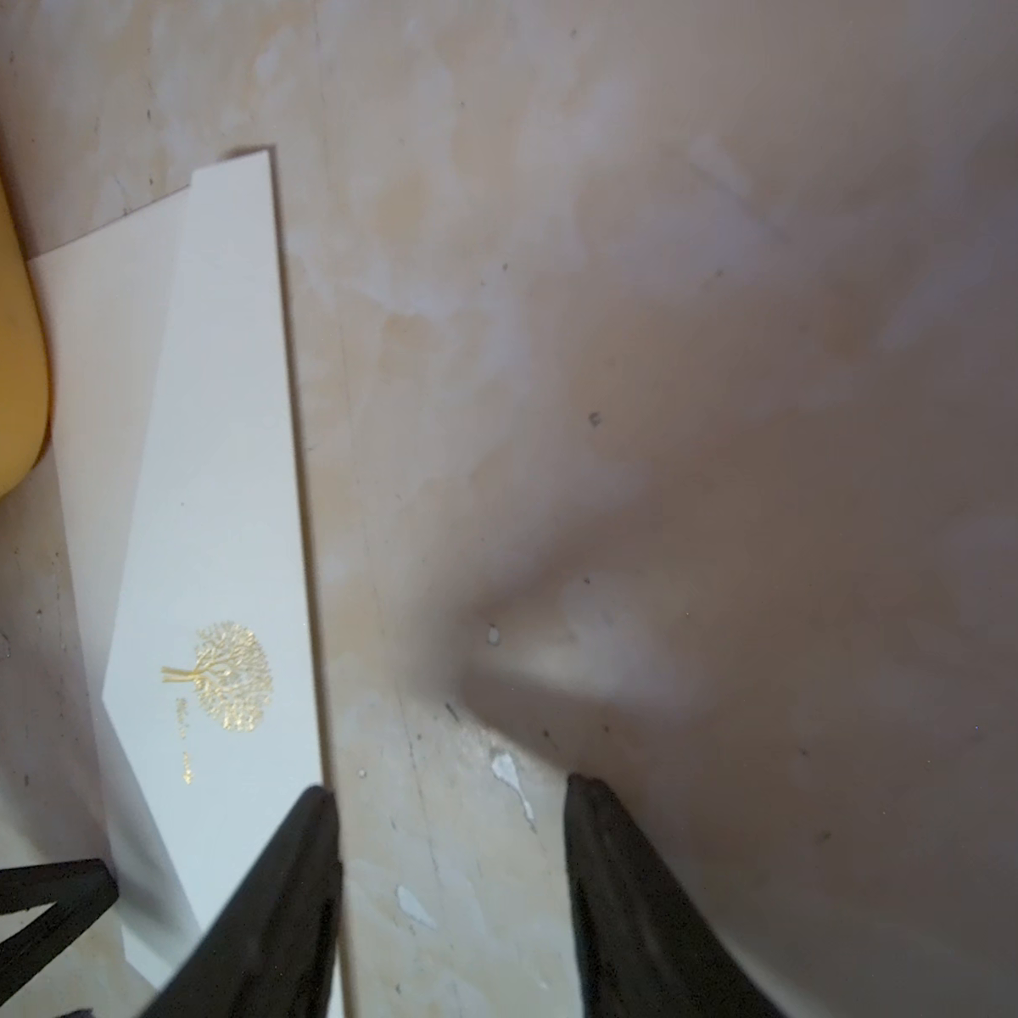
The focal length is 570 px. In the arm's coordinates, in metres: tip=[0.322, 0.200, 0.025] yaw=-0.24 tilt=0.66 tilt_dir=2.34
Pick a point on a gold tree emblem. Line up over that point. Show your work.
Gold tree emblem: at (232, 680)
Where the gripper would land: (499, 769)
Offset right in the image ≈ -0.078 m
Offset up in the image ≈ -0.003 m
Image right, in the arm's axes = (cos(yaw), sin(yaw)) = (cos(-0.24), sin(-0.24)) = (0.971, -0.238)
Image up, in the arm's axes = (-sin(yaw), cos(yaw)) = (0.238, 0.971)
Move = offset right × image right + offset up × image up = -0.078 × (0.971, -0.238) + (-0.003) × (0.238, 0.971) = (-0.076, 0.016) m
Target = tip + move = (0.322, 0.200) + (-0.076, 0.016) = (0.246, 0.216) m
Length of the move = √((-0.076)² + 0.016²) = 0.078 m
Already lined up (within 0.02 m)? 0.078 ≥ 0.02, so no
